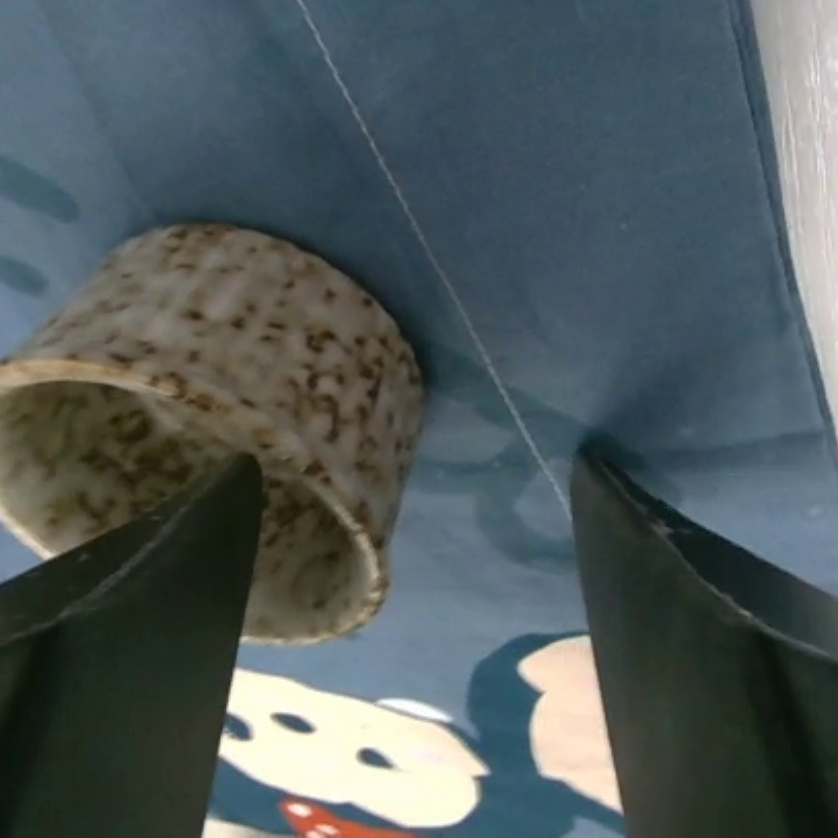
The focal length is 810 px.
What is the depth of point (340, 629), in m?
0.14
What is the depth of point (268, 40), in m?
0.11
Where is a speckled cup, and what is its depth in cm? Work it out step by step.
Position in the image: (213, 342)
Endpoints: (29, 342), (398, 496)
Size in pixels = √((398 - 29)² + (496 - 342)²) = 400 px
Actual size ≈ 5.7 cm
Distance from the camera = focal length × actual size / size in pixels = 810 × 5.7 / 400 = 11.5 cm
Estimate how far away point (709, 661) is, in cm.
7.5
